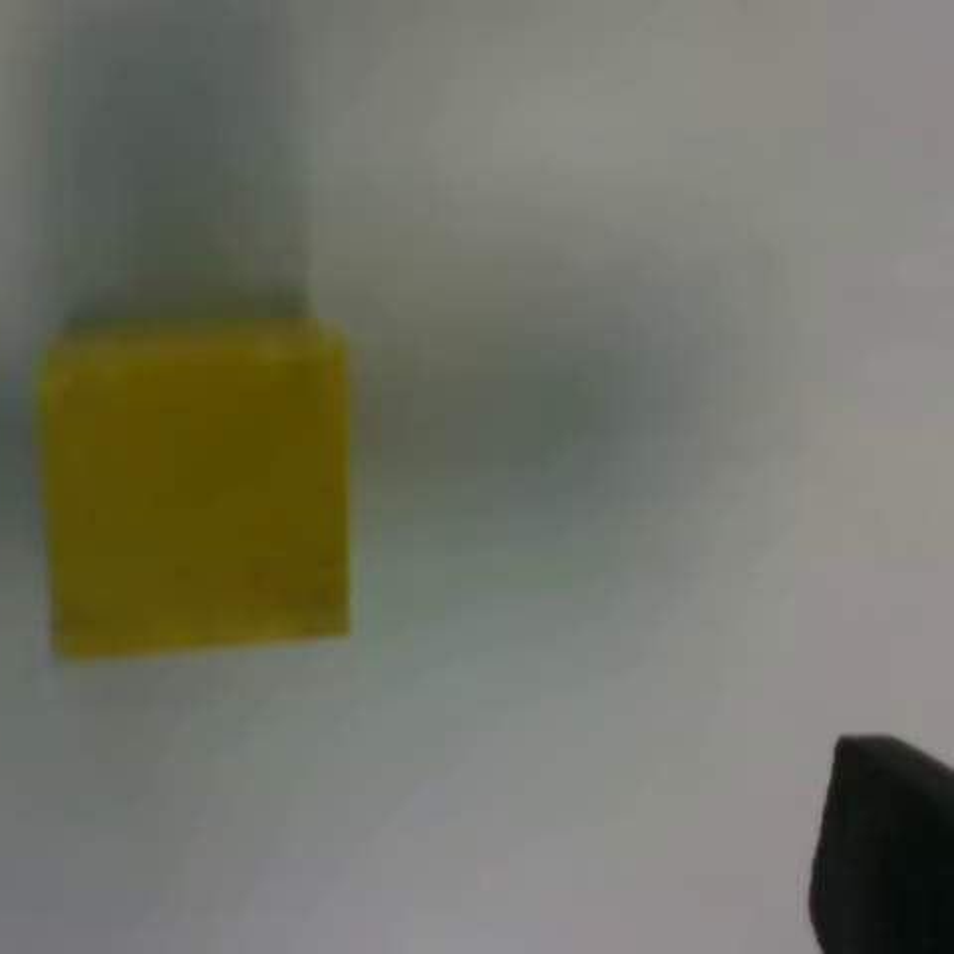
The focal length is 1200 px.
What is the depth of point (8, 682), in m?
0.204
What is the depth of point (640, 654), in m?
0.217
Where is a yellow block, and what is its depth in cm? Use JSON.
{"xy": [195, 505], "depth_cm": 15.9}
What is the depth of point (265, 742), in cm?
21.2
